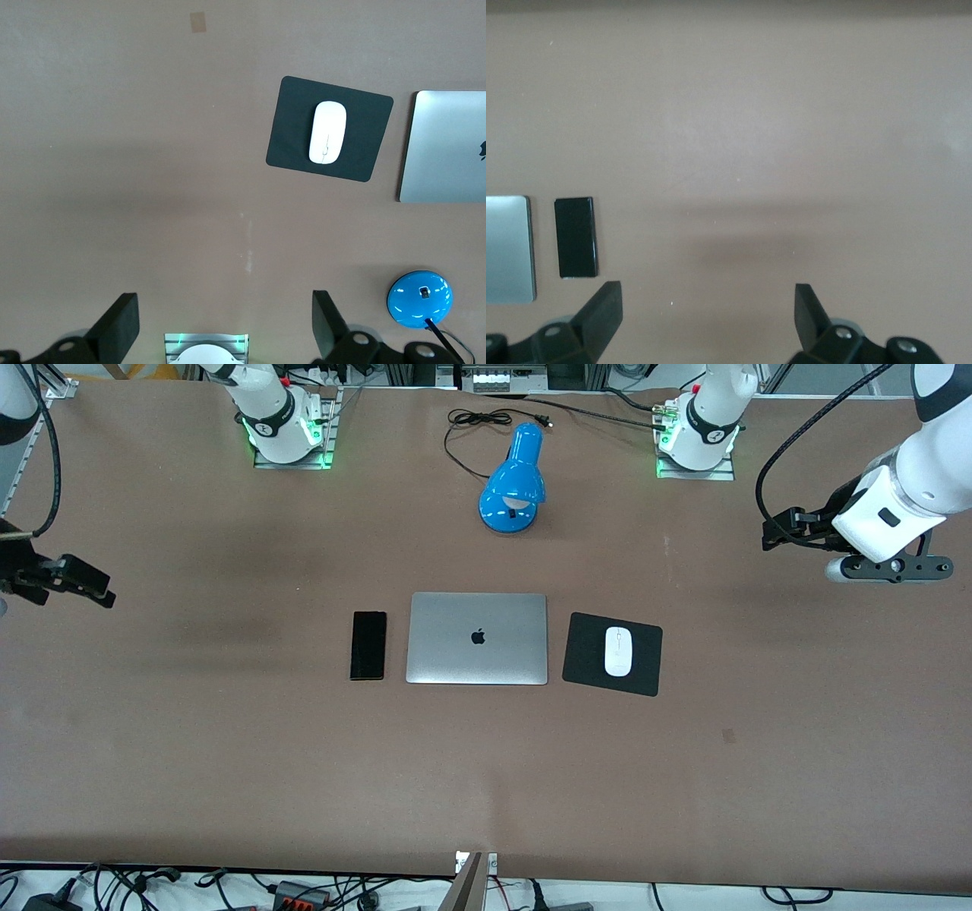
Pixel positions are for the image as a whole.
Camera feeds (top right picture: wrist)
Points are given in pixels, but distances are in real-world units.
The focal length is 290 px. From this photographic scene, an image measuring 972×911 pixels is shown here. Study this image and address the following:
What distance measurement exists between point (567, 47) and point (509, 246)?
39.9cm

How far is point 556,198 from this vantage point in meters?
0.564

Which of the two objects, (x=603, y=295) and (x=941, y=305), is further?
(x=941, y=305)

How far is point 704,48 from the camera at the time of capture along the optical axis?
54.4 cm

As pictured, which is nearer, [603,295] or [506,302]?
[603,295]

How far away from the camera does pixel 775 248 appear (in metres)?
0.568

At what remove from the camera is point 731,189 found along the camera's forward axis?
0.561m

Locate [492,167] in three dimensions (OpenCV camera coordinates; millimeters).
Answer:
(-458, -31, 561)

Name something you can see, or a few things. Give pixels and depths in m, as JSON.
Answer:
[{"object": "phone", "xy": [577, 237], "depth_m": 0.563}]

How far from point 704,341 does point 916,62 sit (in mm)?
673

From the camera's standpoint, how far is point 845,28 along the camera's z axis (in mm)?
540

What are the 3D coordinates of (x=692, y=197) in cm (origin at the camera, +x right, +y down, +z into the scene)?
(-7.4, 2.7, 56.2)

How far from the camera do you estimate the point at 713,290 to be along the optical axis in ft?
1.885

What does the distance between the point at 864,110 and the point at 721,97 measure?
269 mm

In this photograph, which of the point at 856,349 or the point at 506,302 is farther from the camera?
the point at 506,302

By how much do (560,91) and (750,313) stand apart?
56.4cm

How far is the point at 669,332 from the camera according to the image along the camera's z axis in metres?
0.581

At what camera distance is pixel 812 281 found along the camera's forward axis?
1.874ft
